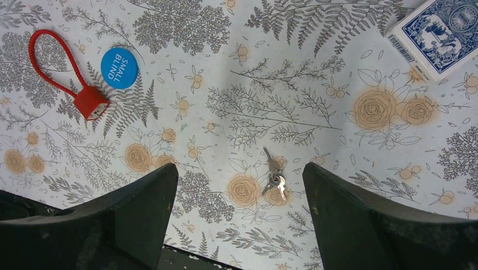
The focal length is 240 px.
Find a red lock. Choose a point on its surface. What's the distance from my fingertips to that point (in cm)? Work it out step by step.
Where the fingertips would meet: pixel (240, 167), depth ~ 14.9 cm
Red lock: pixel (90, 101), depth ~ 30.2 cm
Ahead = object depth - fingertip depth = 30.2 - 14.9 = 15.3 cm
Right of the fingertips ~ -18.7 cm
Down from the fingertips ~ -6.4 cm
Straight-line distance = sqrt(ahead**2 + right**2 + down**2) = sqrt(15.3**2 + (-18.7)**2 + (-6.4)**2) = 25.0 cm
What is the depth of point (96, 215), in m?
0.071
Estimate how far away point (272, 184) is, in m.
0.290
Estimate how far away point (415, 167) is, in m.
0.255
